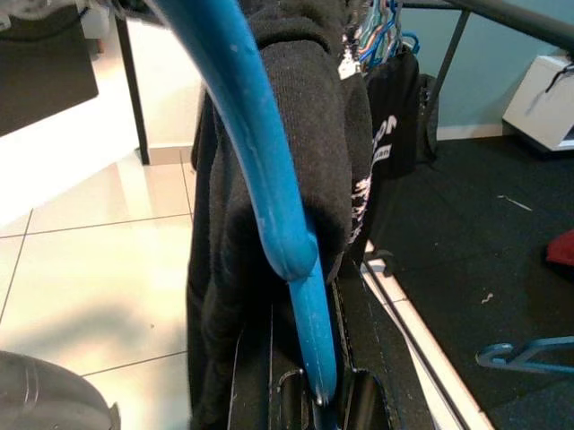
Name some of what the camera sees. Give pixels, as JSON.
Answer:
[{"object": "bright blue plastic hanger", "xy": [269, 170]}]

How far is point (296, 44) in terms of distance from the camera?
95mm

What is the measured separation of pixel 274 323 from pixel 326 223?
0.02 meters

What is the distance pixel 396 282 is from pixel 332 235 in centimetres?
113.0

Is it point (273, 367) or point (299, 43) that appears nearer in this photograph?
point (273, 367)

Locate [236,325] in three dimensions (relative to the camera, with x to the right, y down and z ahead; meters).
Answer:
(-0.012, 0.027, 0.083)

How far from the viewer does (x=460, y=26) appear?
29.06 inches

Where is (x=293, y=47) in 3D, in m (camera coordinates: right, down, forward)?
(0.002, -0.043, 0.095)

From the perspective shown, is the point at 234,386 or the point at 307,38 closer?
the point at 234,386

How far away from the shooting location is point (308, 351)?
0.06 meters

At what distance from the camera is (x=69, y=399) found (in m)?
0.45

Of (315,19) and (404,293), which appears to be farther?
(404,293)

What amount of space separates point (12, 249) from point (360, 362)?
1294 mm

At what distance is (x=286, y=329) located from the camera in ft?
0.24

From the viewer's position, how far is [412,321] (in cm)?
104.4

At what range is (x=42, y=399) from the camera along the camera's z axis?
0.41 m

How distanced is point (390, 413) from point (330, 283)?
26 mm

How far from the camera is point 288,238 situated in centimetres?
6.3
